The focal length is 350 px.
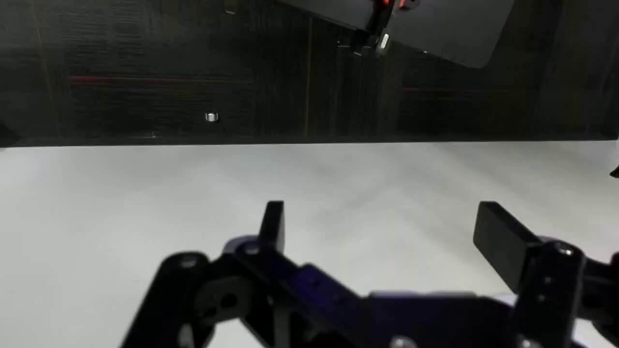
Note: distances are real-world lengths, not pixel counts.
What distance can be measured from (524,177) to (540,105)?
0.472 meters

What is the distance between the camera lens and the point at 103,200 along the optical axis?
0.739 metres

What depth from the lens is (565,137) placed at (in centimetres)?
140.9

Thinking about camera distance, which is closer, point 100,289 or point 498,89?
point 100,289

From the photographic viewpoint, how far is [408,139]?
4.177 feet

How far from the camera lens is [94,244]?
609 mm

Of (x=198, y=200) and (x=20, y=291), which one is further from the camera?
(x=198, y=200)

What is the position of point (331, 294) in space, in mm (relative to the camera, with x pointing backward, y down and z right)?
(-88, 29, 5)

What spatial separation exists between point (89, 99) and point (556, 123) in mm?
1632

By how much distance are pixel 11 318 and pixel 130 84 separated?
741 millimetres

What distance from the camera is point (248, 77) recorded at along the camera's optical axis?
1096 mm

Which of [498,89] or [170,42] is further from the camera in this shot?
[498,89]

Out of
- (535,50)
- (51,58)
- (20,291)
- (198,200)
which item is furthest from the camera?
(535,50)

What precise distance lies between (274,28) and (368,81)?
346 millimetres

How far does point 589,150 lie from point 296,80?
109.6 cm

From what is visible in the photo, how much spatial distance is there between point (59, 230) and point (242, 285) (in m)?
0.682

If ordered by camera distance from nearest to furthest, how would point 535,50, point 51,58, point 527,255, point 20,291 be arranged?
1. point 527,255
2. point 20,291
3. point 51,58
4. point 535,50

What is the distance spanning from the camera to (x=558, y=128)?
4.545 feet

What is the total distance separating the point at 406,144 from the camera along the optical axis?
3.943 feet

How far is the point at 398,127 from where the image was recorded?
1.252 m

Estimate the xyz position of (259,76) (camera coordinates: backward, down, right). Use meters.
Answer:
(-1.101, -0.308, -0.160)

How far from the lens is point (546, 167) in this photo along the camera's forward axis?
43.58 inches

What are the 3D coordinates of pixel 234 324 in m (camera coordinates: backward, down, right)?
(-0.504, 0.212, -0.109)
